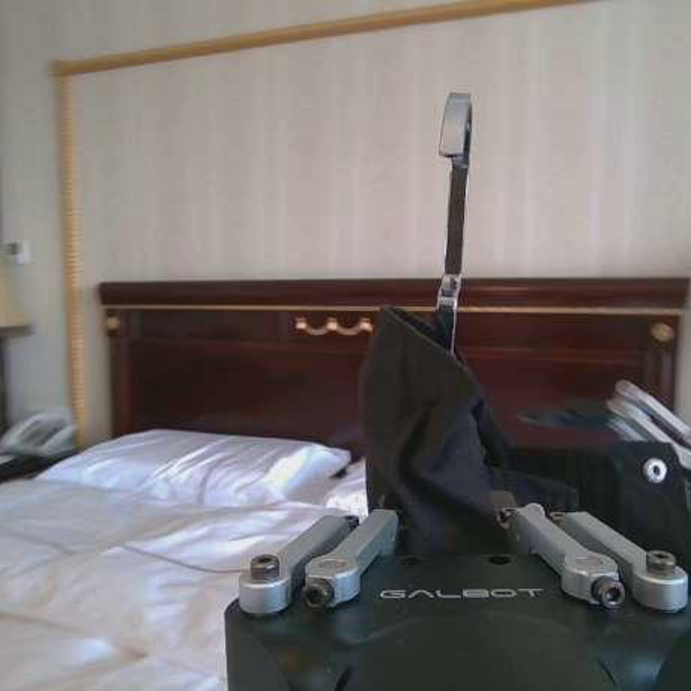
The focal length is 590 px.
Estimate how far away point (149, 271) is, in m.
2.129
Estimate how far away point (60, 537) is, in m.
1.165
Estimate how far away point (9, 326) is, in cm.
212.4
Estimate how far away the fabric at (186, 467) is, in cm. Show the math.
Real size ≈ 78.0 cm
Opposite edges: (73, 458), (332, 479)
Apparent size = √((332 - 73)² + (479 - 458)²) = 260 px
Distance = focal length × real size / apparent size = 590 × 78.0 / 260 = 177.0 cm
